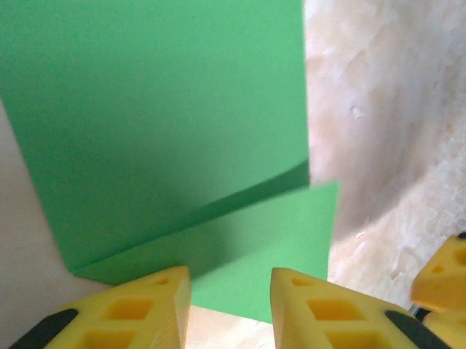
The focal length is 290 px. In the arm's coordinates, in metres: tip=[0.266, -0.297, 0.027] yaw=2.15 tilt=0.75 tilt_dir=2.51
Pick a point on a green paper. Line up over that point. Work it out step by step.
Green paper: pixel (284, 230)
Where the gripper would land: (207, 266)
Gap right in the image: about 0.041 m
Gap up in the image: about 0.003 m
Image right, in the arm's axes = (cos(yaw), sin(yaw)) = (cos(2.15), sin(2.15)) = (-0.547, 0.837)
Image up, in the arm's axes = (-sin(yaw), cos(yaw)) = (-0.837, -0.547)
Move = gap right * image right + gap up * image up = 0.041 * (-0.547, 0.837) + 0.003 * (-0.837, -0.547) = (-0.025, 0.033) m
Target = tip + move = (0.266, -0.297) + (-0.025, 0.033) = (0.241, -0.264) m
Length of the move = sqrt((-0.025)^2 + 0.033^2) = 0.041 m
Lined up to begin with (within 0.02 m)? 0.041 >= 0.02, so no
